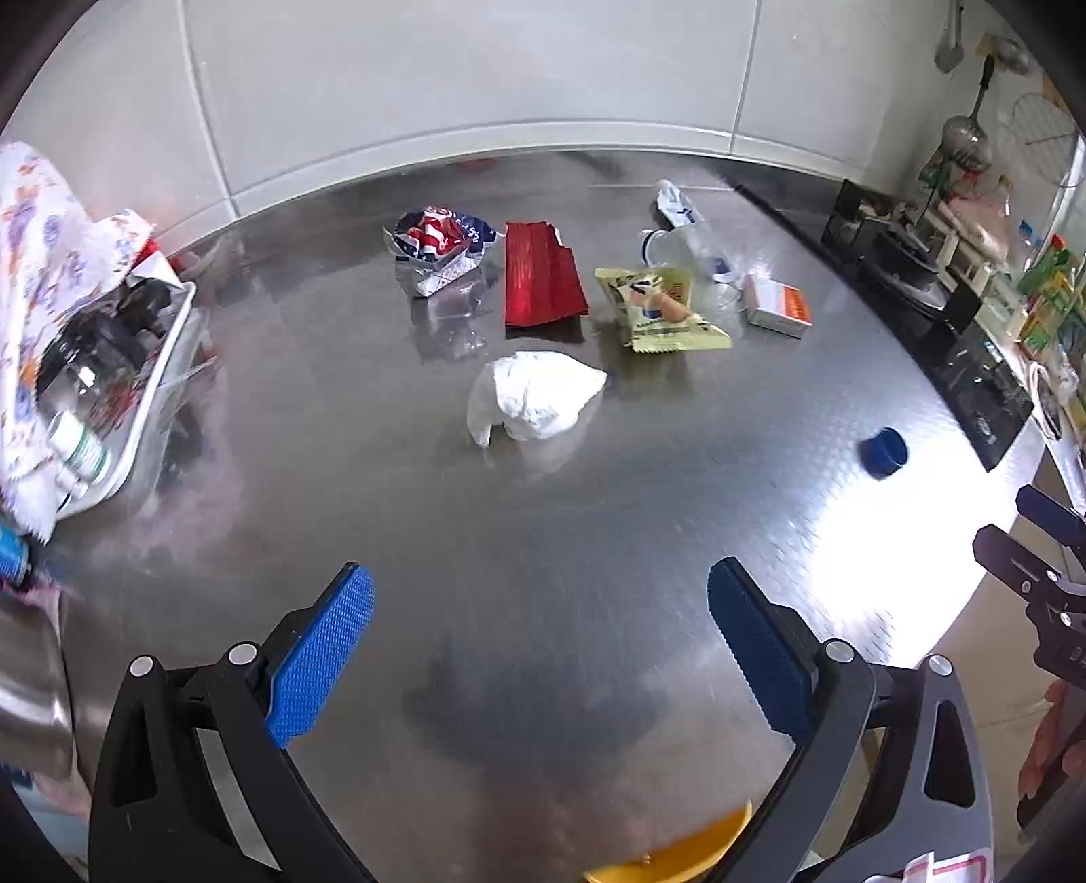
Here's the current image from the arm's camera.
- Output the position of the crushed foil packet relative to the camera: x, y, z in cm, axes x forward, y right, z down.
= (24.2, -6.5, -12.7)
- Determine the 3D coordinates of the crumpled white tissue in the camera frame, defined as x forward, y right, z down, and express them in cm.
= (18.6, -0.3, -2.0)
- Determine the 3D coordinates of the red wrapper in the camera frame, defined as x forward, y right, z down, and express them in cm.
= (27.9, 0.3, -12.0)
